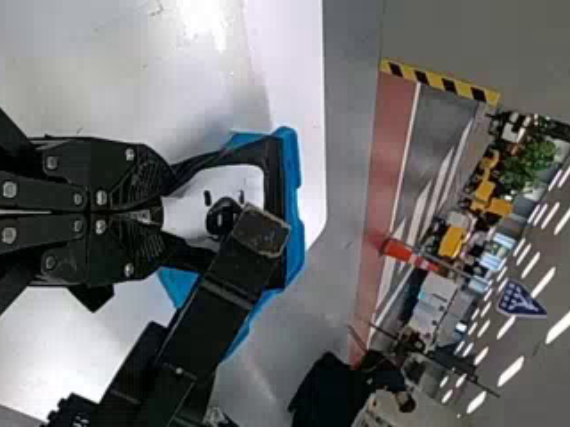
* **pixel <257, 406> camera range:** 353 cm
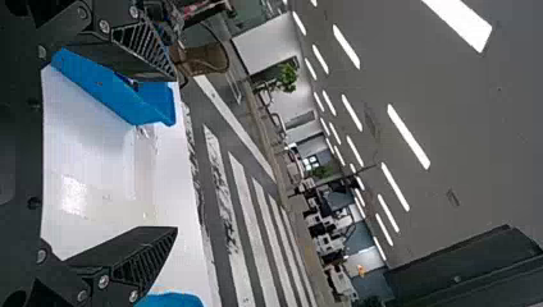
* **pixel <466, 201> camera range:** 368 cm
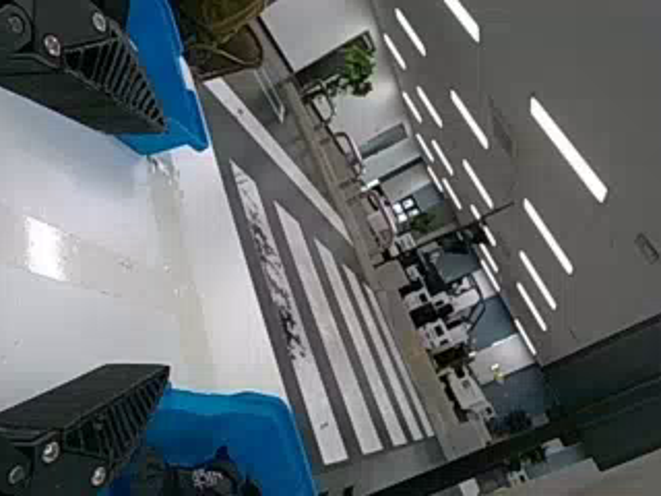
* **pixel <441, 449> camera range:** 598 cm
